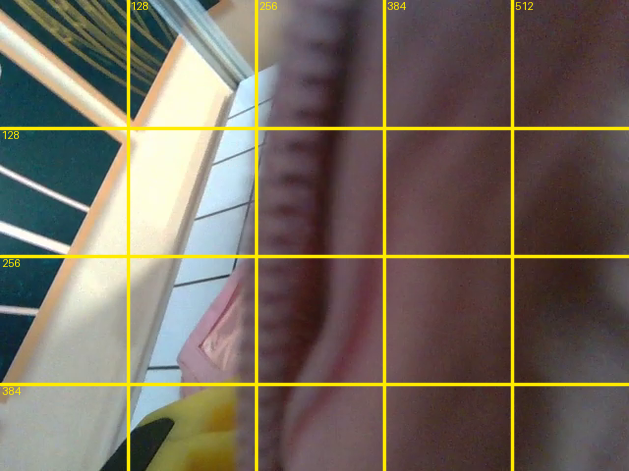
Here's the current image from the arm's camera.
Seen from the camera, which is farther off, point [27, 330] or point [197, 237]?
Farther: point [197, 237]

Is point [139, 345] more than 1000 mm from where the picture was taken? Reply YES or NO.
NO

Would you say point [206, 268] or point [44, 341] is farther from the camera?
Point [206, 268] is farther.

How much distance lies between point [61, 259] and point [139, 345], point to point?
The distance is about 129 mm.

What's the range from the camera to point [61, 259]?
Looks like 415 mm.

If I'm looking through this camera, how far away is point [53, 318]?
The camera is 396 mm from point [53, 318].

